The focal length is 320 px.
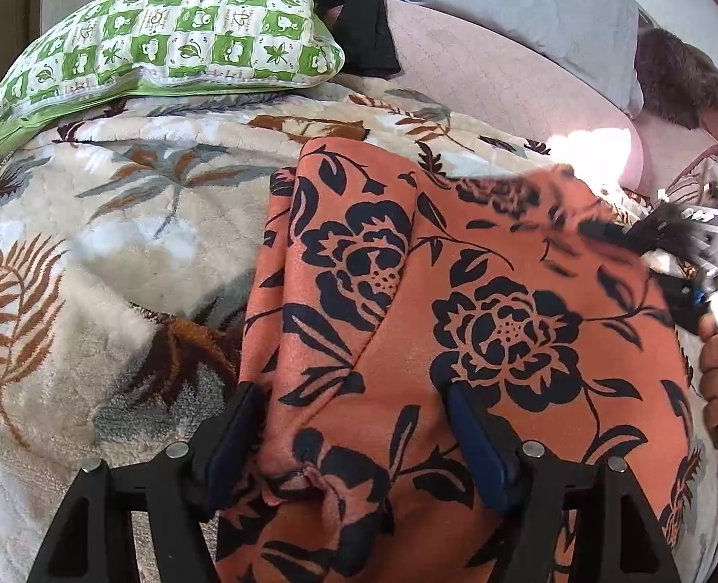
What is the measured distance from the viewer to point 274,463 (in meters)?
0.07

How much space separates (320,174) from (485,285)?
96 millimetres

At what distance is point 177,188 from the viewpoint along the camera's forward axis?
0.20 metres

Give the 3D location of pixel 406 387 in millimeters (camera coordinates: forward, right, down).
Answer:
(95, 15, 30)

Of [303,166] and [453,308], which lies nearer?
[453,308]

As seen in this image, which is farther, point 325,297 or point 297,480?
point 325,297

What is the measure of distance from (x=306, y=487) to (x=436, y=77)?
1.687 ft

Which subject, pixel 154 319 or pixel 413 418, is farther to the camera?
pixel 154 319

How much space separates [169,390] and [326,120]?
328 mm

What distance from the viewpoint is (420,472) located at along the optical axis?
0.08 m

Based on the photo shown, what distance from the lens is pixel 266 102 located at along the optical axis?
0.33 meters

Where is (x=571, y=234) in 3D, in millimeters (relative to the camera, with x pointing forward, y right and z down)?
(183, 148, -41)

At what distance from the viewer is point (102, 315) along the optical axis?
0.390ft

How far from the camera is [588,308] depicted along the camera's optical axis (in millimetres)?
136

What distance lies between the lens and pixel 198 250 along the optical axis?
6.65 inches

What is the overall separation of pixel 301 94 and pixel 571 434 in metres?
0.46

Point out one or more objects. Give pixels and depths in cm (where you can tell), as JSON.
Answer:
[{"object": "orange floral garment", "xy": [454, 311], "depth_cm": 12.5}, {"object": "leaf-print blanket", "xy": [68, 258]}]

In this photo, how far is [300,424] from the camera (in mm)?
80
